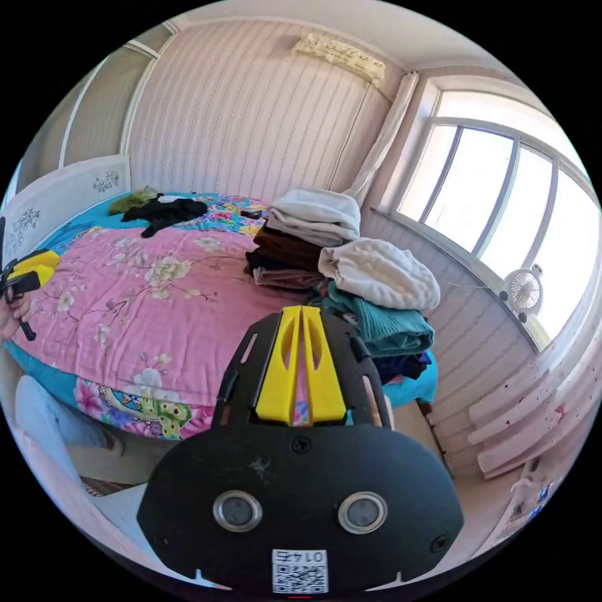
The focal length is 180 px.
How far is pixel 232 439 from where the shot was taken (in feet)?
0.145

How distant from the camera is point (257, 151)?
1328 mm

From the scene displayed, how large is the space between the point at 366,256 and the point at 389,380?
1.027 ft

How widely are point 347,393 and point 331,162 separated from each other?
85.79 inches

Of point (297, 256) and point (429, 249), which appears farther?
point (429, 249)

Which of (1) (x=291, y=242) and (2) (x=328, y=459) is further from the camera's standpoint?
(1) (x=291, y=242)

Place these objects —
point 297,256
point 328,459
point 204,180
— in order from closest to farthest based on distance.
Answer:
1. point 328,459
2. point 297,256
3. point 204,180

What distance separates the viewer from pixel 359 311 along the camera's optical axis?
34.3 centimetres

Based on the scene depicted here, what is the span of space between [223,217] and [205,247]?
512mm

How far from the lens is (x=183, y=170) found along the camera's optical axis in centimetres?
125.6

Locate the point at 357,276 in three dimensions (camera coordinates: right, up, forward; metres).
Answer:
(0.125, 0.065, 0.369)

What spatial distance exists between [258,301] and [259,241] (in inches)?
7.28

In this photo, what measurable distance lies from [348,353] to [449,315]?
1392mm

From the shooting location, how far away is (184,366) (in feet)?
1.024

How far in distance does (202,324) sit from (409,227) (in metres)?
1.733

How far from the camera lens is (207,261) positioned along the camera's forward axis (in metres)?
0.604

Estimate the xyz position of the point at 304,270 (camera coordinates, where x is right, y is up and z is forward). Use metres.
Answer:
(0.016, 0.119, 0.570)

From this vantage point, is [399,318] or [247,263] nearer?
[399,318]

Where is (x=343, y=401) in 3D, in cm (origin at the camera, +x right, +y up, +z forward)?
(1.7, -3.7, 6.2)

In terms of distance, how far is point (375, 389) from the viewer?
0.065 metres

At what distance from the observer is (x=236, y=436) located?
0.045 metres

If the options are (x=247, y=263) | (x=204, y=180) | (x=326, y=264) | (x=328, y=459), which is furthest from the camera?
(x=204, y=180)

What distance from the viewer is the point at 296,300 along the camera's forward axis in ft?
1.916
